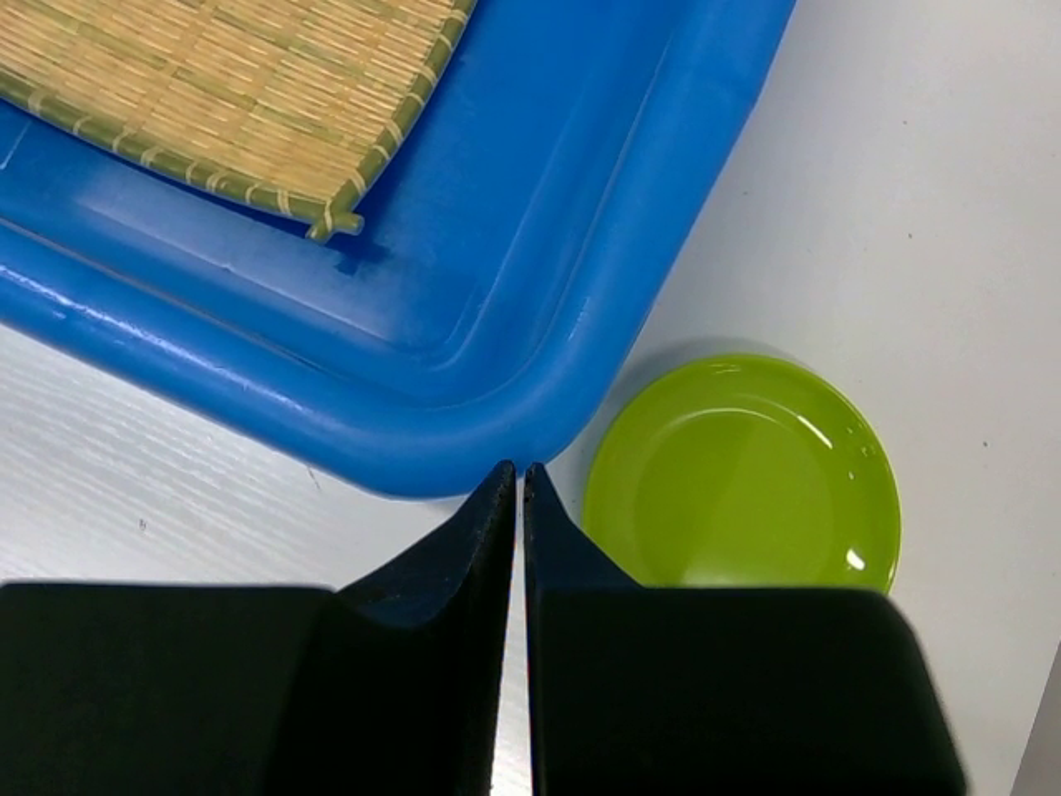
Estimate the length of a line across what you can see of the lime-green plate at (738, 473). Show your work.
Physical size ≈ 14.4 cm
Opposite edges: (591, 467), (890, 474)
Size in pixels = √((890 − 591)² + (474 − 467)²) = 299 px
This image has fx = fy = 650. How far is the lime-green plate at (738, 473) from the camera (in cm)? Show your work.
Depth = focal length × physical size ÷ size in pixels = 650 × 14.4 ÷ 299 = 31.3 cm
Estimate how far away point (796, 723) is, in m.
0.03
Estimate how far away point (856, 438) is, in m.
0.31
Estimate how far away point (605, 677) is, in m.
0.03
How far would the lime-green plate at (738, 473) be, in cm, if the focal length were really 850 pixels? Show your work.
Depth = focal length × physical size ÷ size in pixels = 850 × 14.4 ÷ 299 = 40.9 cm
